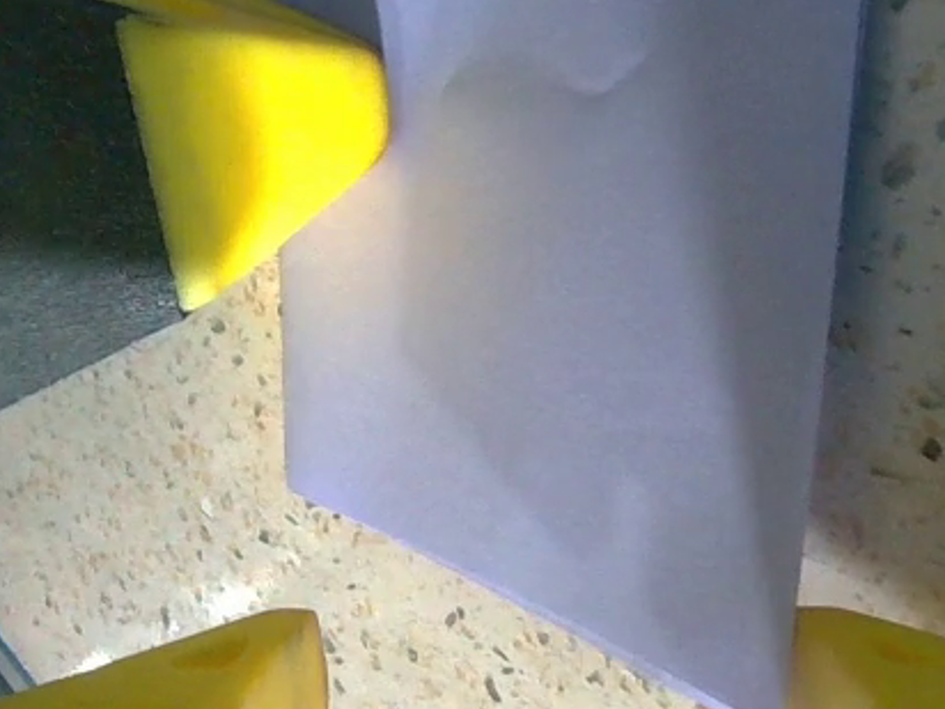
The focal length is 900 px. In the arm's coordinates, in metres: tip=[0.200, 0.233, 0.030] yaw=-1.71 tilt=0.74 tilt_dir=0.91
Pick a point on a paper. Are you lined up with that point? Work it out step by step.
Paper: pixel (558, 317)
Going straight down, the gripper lands at: (653, 591)
Offset right in the picture ≈ -0.014 m
Offset up in the picture ≈ 0.032 m
Picture right, in the arm's axes = (cos(yaw), sin(yaw)) = (cos(-1.71), sin(-1.71)) = (-0.139, -0.990)
Picture up, in the arm's axes = (-sin(yaw), cos(yaw)) = (0.990, -0.139)
Move = offset right × picture right + offset up × picture up = -0.014 × (-0.139, -0.990) + 0.032 × (0.990, -0.139) = (0.034, 0.009) m
Target = tip + move = (0.200, 0.233) + (0.034, 0.009) = (0.234, 0.242) m
Length of the move = √(0.034² + 0.009²) = 0.035 m
Lined up (within 0.02 m)? 0.035 ≥ 0.02, so no
